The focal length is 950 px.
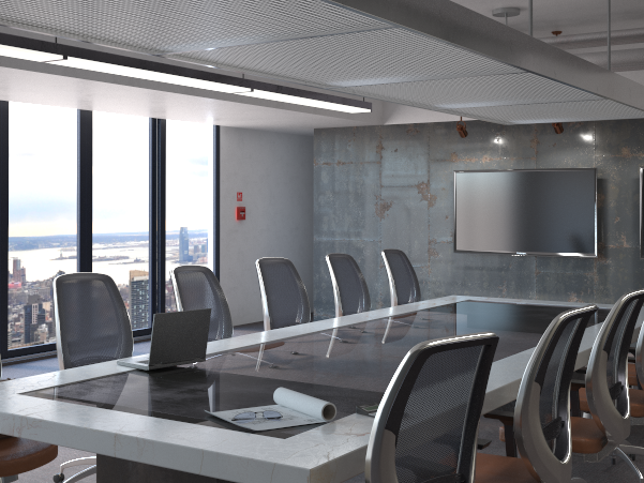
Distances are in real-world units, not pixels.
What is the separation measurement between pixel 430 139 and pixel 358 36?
282 inches

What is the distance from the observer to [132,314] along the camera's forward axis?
10.7m

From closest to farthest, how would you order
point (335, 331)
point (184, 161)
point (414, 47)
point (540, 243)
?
1. point (414, 47)
2. point (335, 331)
3. point (540, 243)
4. point (184, 161)

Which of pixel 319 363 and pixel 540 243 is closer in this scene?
pixel 319 363

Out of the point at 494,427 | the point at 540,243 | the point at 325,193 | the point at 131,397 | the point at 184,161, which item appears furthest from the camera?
the point at 325,193

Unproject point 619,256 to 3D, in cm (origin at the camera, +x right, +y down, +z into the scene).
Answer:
(314, 15, 1029)

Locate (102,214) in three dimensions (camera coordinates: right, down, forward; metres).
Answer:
(-2.40, -0.29, 10.25)

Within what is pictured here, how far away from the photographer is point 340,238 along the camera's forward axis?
12.0m

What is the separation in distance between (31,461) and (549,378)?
2250mm

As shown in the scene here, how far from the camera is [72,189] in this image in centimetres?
986

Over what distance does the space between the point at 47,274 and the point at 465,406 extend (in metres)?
7.20

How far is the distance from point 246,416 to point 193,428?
0.72 ft

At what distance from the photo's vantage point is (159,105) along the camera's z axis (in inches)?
365

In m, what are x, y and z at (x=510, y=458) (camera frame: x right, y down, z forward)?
(0.80, 0.93, 4.18)

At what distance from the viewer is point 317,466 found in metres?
2.96

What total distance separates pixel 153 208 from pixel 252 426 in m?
7.75

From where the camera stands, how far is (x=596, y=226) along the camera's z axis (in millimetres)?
10263

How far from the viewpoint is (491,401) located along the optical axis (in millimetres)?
4192

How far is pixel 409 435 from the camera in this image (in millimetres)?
3026

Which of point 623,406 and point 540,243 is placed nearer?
point 623,406

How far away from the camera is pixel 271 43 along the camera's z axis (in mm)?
4424

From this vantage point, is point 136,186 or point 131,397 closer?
point 131,397

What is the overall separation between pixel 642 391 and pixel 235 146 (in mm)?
7393
